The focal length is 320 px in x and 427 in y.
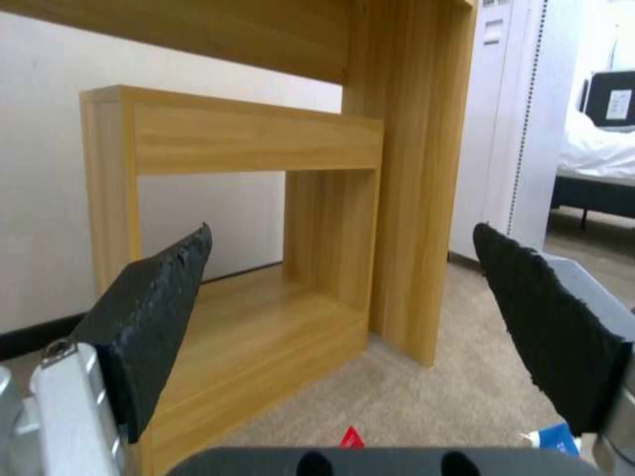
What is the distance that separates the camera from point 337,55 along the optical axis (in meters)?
0.921

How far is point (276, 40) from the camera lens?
787 mm

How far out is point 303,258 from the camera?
1.038 meters

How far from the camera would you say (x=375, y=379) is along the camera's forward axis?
0.802 meters

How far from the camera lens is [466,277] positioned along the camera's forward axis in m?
1.433

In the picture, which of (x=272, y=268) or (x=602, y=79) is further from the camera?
(x=602, y=79)

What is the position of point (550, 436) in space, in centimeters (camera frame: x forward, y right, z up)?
(60.4, 43.9, -28.5)

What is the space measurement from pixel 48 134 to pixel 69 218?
15.6 centimetres

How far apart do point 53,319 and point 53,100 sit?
41.2 cm

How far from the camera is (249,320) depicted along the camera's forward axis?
2.658 ft

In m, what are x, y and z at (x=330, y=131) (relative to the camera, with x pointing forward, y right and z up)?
(0.683, 0.025, 0.169)

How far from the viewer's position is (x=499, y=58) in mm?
1318

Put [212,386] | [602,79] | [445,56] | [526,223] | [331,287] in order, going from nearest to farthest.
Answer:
1. [212,386]
2. [445,56]
3. [331,287]
4. [526,223]
5. [602,79]

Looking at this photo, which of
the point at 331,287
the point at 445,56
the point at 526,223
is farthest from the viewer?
the point at 526,223

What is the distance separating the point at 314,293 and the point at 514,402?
551 mm

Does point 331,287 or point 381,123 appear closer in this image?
point 381,123

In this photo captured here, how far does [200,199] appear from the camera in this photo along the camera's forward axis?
101.6cm

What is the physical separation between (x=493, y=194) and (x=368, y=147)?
2.905ft

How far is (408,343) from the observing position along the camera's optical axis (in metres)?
0.890

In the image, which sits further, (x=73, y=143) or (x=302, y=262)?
(x=302, y=262)

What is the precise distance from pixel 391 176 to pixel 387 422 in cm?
46.5

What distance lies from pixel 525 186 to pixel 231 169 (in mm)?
1347

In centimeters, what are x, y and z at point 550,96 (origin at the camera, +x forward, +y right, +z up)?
(135.9, 98.7, 45.0)
